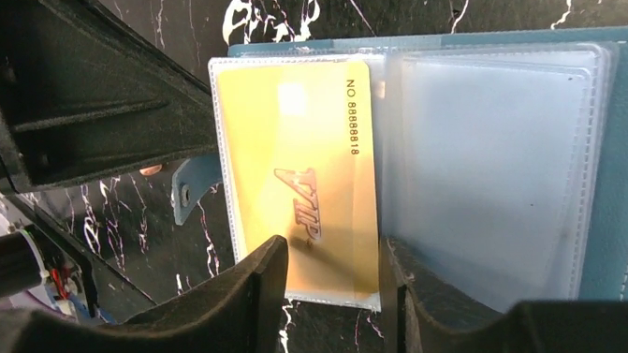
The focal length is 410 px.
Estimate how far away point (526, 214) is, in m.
0.12
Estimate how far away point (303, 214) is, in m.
0.15
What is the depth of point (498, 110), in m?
0.11
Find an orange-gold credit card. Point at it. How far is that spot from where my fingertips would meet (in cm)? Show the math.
Where the fingertips would meet: at (330, 244), depth ≈ 14.9 cm
Orange-gold credit card: at (294, 121), depth ≈ 13.8 cm
Ahead = object depth - fingertip depth = 13.8 - 14.9 = -1.1 cm
Right of the fingertips ≈ -1.2 cm
Down from the fingertips ≈ -4.3 cm
Distance = √(ahead² + right² + down²) = √((-1.1)² + (-1.2)² + (-4.3)²) = 4.6 cm
